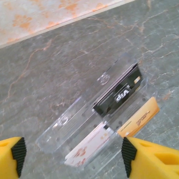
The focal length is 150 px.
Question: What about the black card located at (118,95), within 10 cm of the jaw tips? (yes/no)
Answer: no

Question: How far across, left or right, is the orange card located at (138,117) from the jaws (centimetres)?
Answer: 11 cm to the right

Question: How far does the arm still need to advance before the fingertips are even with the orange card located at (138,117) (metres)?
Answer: 0.14 m

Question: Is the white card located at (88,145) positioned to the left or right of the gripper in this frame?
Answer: right

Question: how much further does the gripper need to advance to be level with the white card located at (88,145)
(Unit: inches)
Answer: 4 in

